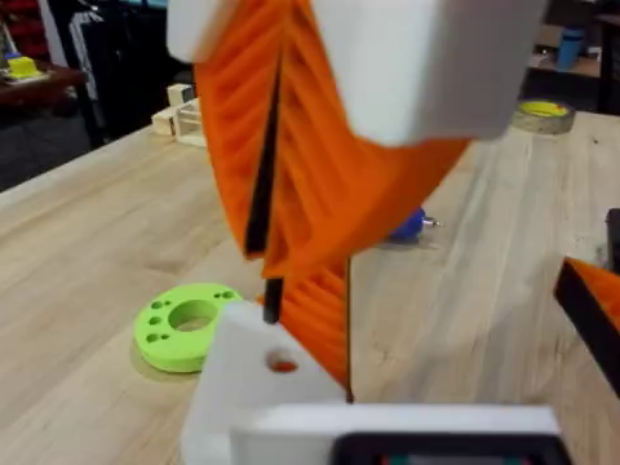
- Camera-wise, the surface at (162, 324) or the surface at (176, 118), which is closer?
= surface at (162, 324)
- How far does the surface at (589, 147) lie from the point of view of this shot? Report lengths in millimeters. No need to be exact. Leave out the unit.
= 700
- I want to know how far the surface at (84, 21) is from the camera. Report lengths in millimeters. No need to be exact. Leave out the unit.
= 2373
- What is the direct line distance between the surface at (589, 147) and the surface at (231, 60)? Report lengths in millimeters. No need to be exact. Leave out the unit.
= 726
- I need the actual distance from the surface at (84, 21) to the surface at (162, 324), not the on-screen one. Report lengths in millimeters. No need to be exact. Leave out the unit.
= 2477
